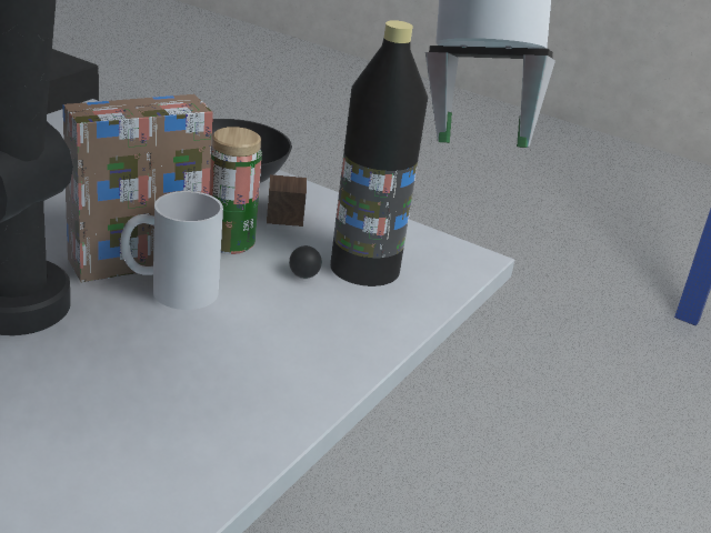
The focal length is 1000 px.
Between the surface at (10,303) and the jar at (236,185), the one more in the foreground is the surface at (10,303).
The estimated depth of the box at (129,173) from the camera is 110.4 cm.
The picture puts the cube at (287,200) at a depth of 130.3 cm.
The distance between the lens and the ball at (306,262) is 118.4 cm.
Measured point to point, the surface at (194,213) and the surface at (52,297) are 18.7 cm apart.
